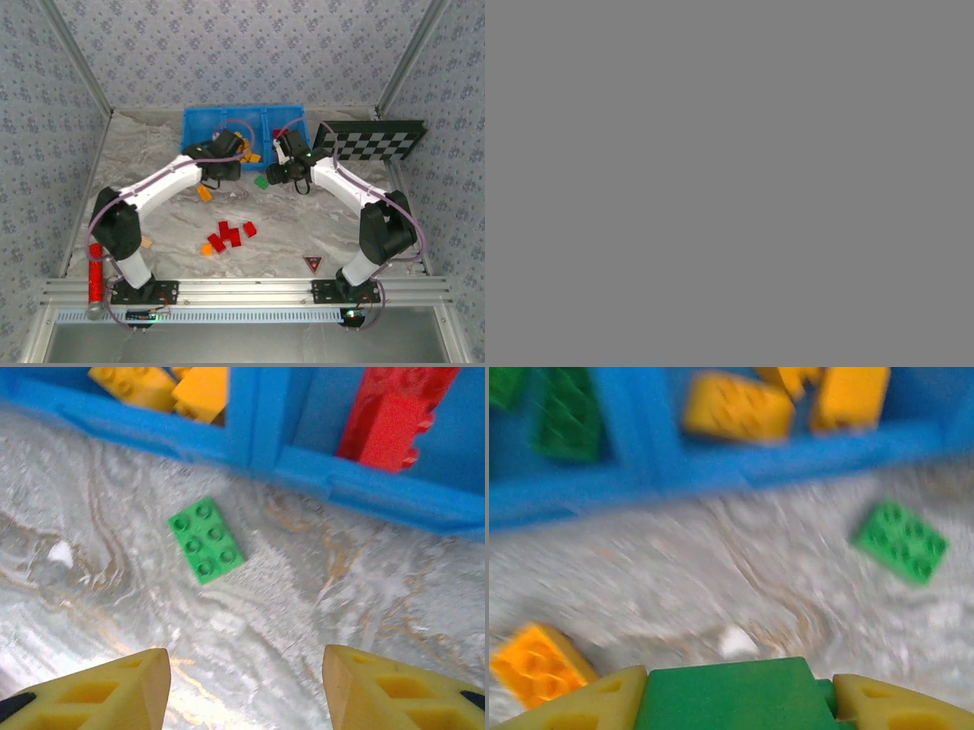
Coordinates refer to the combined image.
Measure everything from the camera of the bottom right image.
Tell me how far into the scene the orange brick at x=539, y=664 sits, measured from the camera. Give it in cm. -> roughly 20.4 cm
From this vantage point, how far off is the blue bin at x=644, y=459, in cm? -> roughly 16.3 cm
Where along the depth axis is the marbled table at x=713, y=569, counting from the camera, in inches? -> roughly 9.2 in
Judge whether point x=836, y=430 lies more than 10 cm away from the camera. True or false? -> true
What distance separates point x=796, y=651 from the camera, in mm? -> roughly 235 mm
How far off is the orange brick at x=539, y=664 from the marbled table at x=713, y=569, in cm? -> roughly 10.6 cm
